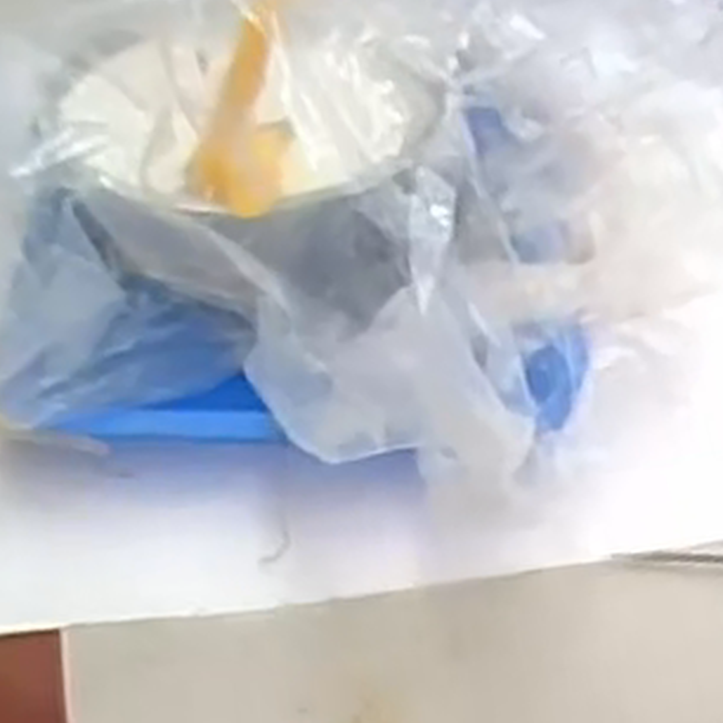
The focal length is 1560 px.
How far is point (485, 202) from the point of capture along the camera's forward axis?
1.697 feet

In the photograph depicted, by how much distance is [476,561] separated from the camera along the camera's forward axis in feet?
1.793

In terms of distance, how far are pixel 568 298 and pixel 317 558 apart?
0.129 m

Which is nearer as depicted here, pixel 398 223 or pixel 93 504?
pixel 398 223

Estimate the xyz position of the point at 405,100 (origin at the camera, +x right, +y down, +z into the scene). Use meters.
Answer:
(0.014, -0.084, 0.498)

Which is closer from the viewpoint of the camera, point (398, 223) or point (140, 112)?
point (398, 223)

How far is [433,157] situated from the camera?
49.8 centimetres

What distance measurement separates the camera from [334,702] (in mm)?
509

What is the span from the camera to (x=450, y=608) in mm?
539

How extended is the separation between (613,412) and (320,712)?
0.149 metres

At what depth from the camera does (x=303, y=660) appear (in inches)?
20.45

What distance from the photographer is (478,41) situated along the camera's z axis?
1.713 ft

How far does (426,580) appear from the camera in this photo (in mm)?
544

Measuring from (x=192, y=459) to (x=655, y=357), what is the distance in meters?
0.174

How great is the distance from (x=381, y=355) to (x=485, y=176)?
0.235 feet

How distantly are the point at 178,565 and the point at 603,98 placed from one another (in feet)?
0.731

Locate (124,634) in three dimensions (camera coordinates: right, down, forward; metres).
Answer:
(-0.077, 0.088, 0.510)

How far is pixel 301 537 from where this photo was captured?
0.559m

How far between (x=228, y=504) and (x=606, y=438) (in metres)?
0.139

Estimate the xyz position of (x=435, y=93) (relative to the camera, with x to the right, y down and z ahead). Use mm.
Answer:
(24, -87, 503)
